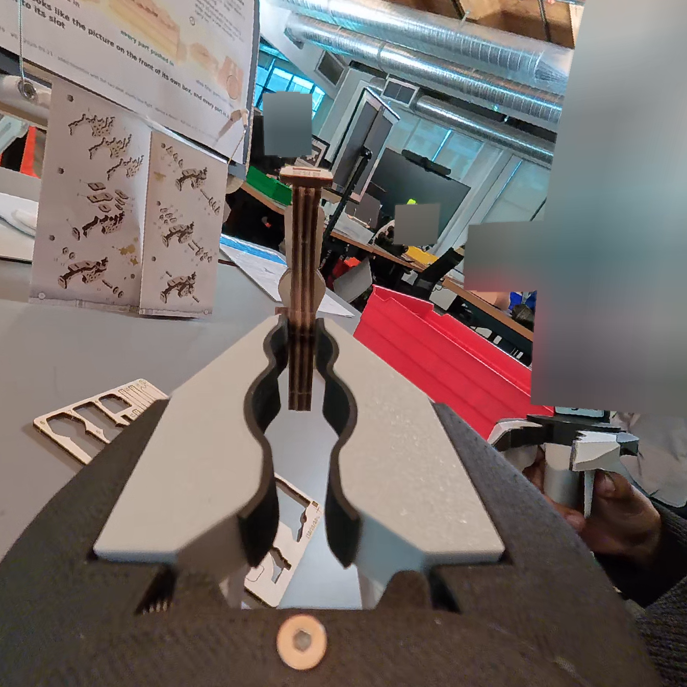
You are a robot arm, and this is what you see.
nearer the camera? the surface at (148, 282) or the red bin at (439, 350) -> the surface at (148, 282)
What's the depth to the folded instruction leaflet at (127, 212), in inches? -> roughly 13.7 in
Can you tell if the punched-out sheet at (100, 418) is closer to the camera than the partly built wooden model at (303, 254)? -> no
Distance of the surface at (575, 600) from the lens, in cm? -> roughly 6.0 cm
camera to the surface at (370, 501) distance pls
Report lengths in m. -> roughly 0.071 m
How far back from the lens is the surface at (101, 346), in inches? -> roughly 12.1 in
